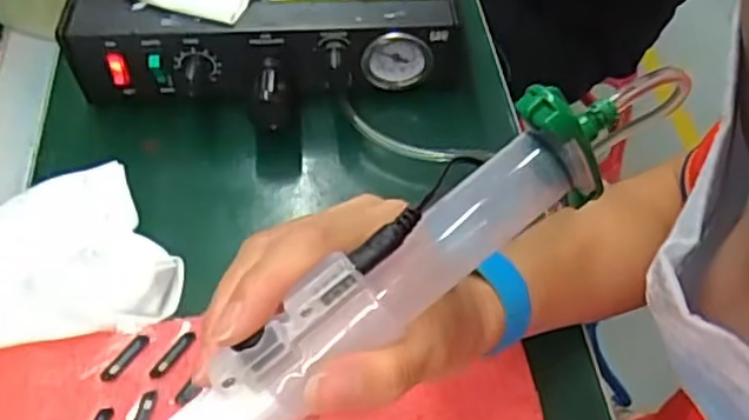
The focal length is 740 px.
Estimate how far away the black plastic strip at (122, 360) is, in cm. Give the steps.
Edge pixels: (147, 335), (103, 381)
Actual size ~ 3.1 cm
Size in pixels = sqrt((147 - 103)**2 + (381 - 335)**2) = 64 px
Distance = focal length * actual size / size in pixels = 740 * 3.1 / 64 = 35.8 cm
